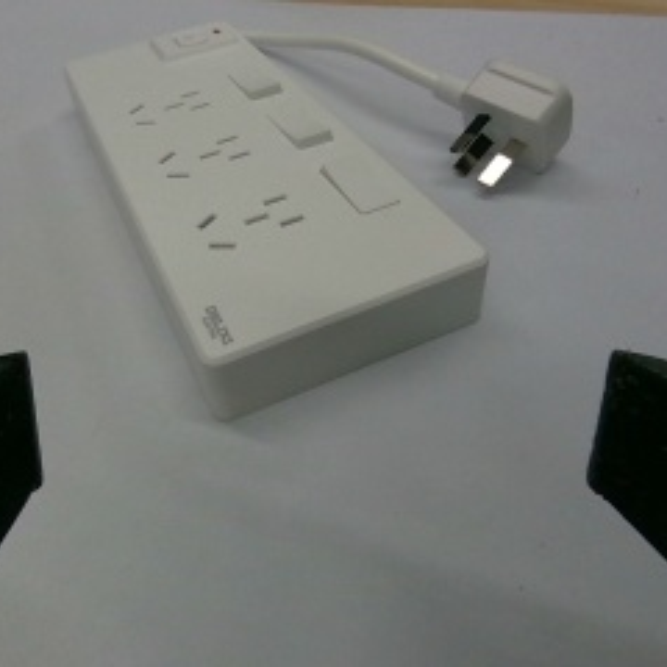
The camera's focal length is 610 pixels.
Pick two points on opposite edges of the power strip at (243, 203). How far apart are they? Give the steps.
Real span: about 8.6 cm
Edge pixels: (140, 248), (370, 150)
Span in the image = sqrt((370 - 140)^2 + (248 - 150)^2) = 250 px
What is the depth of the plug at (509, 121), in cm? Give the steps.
Real span: about 3.9 cm
Edge pixels: (490, 62), (523, 165)
Span in the image = sqrt((523 - 490)^2 + (165 - 62)^2) = 108 px
Distance from the camera = focal length * real span / span in the image = 610 * 3.9 / 108 = 22.0 cm
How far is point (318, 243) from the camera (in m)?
0.177
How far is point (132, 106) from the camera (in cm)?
25.0
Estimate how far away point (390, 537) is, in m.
0.141
